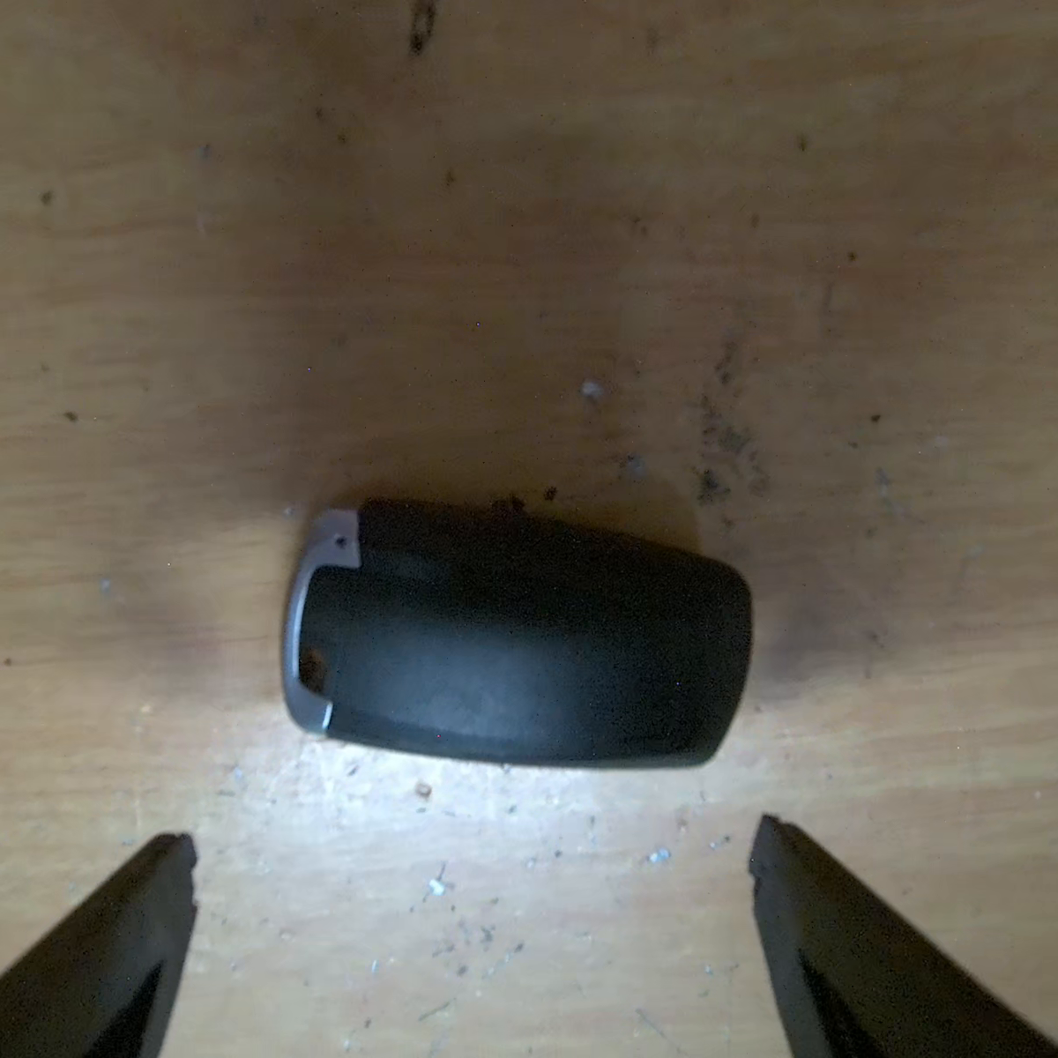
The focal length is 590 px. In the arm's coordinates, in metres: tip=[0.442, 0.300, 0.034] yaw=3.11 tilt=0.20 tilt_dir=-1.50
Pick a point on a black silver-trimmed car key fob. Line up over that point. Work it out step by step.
Black silver-trimmed car key fob: at (505, 637)
Where the gripper would land: (465, 767)
Gap right in the image ≈ 0.006 m
Gap up in the image ≈ 0.035 m
Image right, in the arm's axes = (cos(yaw), sin(yaw)) = (cos(3.11), sin(3.11)) = (-1.000, 0.032)
Image up, in the arm's axes = (-sin(yaw), cos(yaw)) = (-0.032, -1.000)
Move = gap right × image right + gap up × image up = 0.006 × (-1.000, 0.032) + 0.035 × (-0.032, -1.000) = (-0.007, -0.035) m
Target = tip + move = (0.442, 0.300) + (-0.007, -0.035) = (0.435, 0.265) m
Distance to move = √((-0.007)² + (-0.035)²) = 0.036 m
Lined up before moving (within 0.02 m)? 0.036 ≥ 0.02, so no
